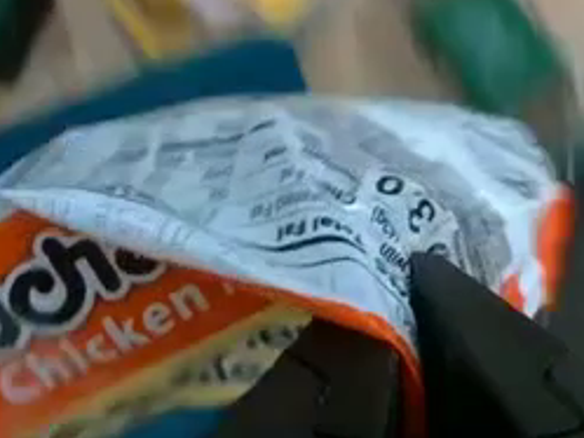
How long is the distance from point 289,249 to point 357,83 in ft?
0.926

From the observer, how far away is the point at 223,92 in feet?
1.059

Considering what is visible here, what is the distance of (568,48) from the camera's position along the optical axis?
0.343 meters

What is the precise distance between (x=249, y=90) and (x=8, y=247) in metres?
0.230

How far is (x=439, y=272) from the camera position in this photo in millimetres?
96

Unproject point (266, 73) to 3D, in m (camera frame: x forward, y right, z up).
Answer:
(0.321, -0.010, 0.062)

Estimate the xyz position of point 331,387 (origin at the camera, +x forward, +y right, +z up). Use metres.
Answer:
(0.068, 0.004, -0.015)

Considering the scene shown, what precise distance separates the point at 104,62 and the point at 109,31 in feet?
0.056

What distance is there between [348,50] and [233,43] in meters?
0.070

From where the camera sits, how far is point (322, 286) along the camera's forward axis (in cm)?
8.5

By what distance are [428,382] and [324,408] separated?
0.094 feet

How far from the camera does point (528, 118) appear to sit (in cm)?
29.9

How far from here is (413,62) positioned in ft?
1.176

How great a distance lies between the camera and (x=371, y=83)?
1.184ft

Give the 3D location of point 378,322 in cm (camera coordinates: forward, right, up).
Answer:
(8.1, 0.9, -1.1)

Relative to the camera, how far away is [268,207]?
97 millimetres

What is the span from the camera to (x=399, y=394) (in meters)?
0.075

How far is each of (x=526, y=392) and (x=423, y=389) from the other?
2.6cm
